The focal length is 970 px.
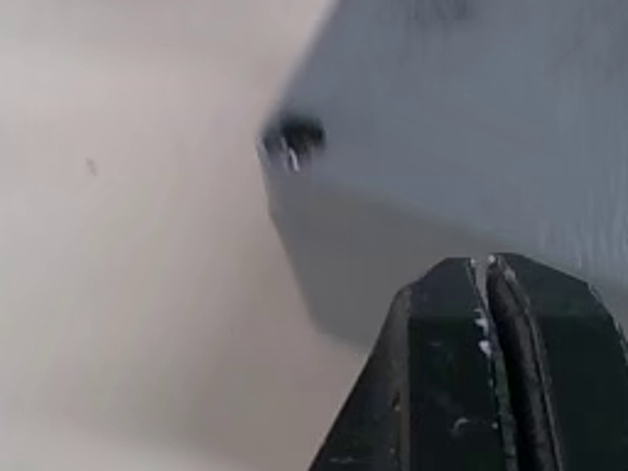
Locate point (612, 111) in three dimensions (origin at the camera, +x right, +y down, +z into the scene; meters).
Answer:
(0.038, -0.016, 0.119)

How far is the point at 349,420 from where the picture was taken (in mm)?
72

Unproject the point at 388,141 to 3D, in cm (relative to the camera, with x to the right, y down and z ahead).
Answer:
(0.9, -1.2, 12.0)

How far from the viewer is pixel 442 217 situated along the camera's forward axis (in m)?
0.114

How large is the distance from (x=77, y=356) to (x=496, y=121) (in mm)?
90

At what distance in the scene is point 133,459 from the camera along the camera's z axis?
16.2 centimetres

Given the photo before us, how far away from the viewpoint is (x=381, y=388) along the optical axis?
0.239 feet

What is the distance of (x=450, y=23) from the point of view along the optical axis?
0.127 meters

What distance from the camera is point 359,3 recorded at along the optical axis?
0.130m

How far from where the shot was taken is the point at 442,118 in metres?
0.120

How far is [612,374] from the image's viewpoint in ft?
0.226

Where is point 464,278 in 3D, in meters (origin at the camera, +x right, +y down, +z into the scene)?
(0.013, 0.004, 0.084)

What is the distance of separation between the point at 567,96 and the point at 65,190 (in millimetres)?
104

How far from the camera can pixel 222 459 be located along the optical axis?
0.526 feet
